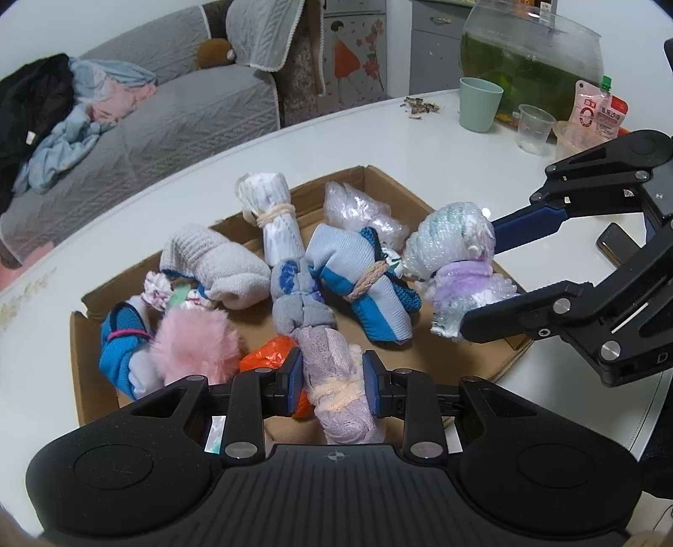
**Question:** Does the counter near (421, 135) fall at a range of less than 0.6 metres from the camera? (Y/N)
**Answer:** Y

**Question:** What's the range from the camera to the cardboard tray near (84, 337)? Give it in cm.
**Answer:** 21.1 centimetres

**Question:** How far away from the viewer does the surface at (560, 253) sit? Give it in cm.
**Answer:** 28.7 centimetres

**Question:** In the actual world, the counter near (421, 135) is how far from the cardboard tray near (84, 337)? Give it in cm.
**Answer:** 50.8 centimetres

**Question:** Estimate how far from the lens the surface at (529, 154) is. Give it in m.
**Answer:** 0.416 metres

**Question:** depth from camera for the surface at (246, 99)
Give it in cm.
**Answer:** 91.4 centimetres

